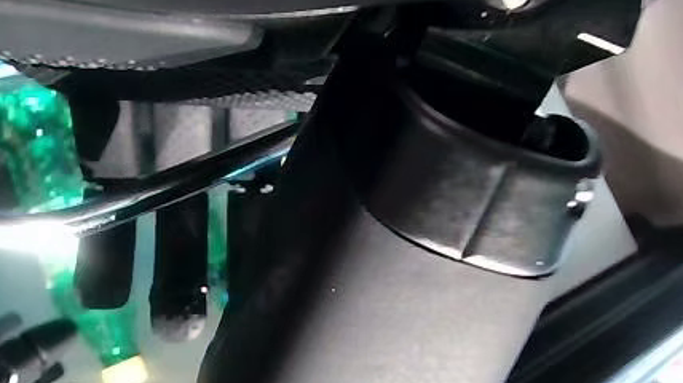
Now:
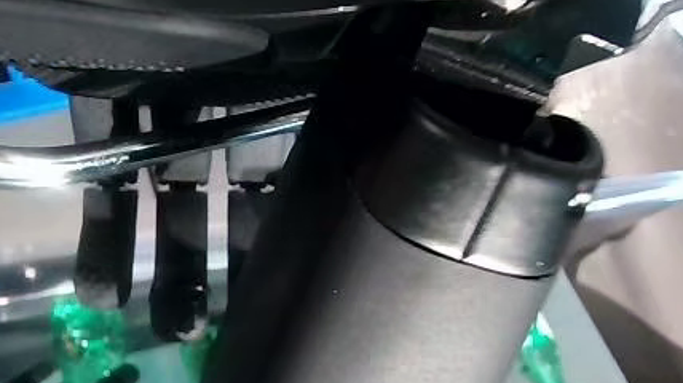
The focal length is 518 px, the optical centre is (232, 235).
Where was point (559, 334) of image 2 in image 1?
hidden
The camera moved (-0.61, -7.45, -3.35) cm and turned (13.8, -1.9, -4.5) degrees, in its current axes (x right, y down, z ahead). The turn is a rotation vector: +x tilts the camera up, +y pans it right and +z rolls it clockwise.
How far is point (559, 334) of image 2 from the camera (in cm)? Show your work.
In image 1: hidden, so can't triangulate
Estimated depth ≈ 92.4 cm
